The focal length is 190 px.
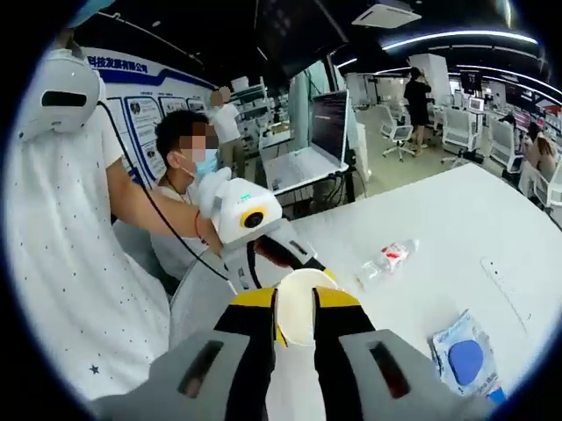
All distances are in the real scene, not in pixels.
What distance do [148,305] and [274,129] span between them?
2.464 metres

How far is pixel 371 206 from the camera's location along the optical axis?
1.984 feet

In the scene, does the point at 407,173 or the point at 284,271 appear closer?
the point at 284,271

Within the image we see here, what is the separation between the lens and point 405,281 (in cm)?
33.7

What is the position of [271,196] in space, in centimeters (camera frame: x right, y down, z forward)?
(-1.9, -0.8, 18.5)

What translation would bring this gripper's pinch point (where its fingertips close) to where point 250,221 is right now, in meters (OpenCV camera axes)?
(-0.050, -0.039, 0.047)

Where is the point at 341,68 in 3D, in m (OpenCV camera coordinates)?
(1.498, -4.034, 4.267)

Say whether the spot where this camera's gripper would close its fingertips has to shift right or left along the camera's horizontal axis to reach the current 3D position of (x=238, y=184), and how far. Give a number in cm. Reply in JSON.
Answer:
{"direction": "left", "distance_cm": 6.5}

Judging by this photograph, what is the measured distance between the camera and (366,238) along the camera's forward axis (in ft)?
1.607

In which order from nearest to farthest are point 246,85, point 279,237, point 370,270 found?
point 279,237 < point 370,270 < point 246,85

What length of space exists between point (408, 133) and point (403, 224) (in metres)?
2.585

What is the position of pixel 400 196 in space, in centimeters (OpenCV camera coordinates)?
(40.9, -2.9, 60.3)

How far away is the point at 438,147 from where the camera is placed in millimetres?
2653

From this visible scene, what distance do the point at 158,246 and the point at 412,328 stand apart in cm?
85.2

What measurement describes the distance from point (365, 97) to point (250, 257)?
580.3 cm

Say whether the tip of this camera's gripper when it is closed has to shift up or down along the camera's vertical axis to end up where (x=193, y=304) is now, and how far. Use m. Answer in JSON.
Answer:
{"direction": "down", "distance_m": 0.141}

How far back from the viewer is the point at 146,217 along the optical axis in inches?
10.28

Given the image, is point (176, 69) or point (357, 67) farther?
point (357, 67)

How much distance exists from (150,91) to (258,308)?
2600 millimetres

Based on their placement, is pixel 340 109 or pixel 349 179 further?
pixel 349 179

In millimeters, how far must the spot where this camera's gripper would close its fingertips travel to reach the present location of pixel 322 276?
49

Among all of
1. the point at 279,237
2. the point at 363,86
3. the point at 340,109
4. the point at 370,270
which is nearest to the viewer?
the point at 279,237

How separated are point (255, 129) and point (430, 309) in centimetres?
472.7

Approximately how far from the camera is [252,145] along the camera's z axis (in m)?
4.117

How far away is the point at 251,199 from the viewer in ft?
0.567

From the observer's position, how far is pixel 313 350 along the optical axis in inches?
10.63

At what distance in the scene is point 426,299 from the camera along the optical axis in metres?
0.277
